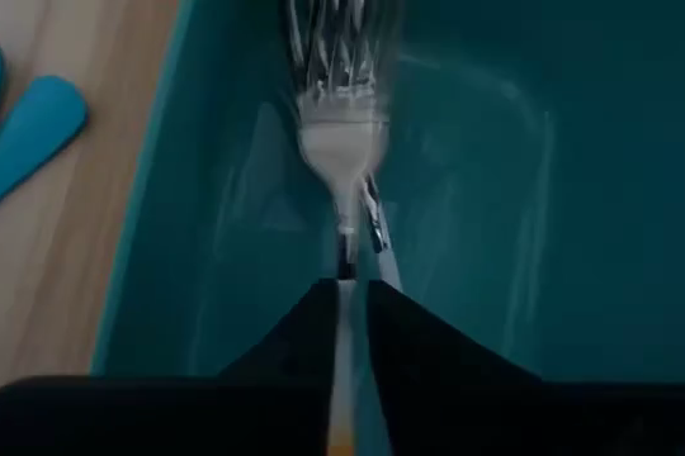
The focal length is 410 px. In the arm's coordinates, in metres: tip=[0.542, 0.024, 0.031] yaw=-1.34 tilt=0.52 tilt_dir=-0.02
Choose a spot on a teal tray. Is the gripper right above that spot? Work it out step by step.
Teal tray: pixel (572, 190)
Where the gripper would land: (338, 302)
Gap right in the image: about 0.079 m
Gap up in the image: about 0.037 m
Image right, in the arm's axes = (cos(yaw), sin(yaw)) = (cos(-1.34), sin(-1.34)) = (0.229, -0.973)
Image up, in the arm's axes = (-sin(yaw), cos(yaw)) = (0.973, 0.229)
Move = gap right * image right + gap up * image up = 0.079 * (0.229, -0.973) + 0.037 * (0.973, 0.229) = (0.054, -0.068) m
Goal = tip + move = (0.542, 0.024) + (0.054, -0.068) = (0.596, -0.044) m
Length of the move = sqrt(0.054^2 + (-0.068)^2) = 0.087 m
Lined up (within 0.02 m)? 0.087 >= 0.02, so no
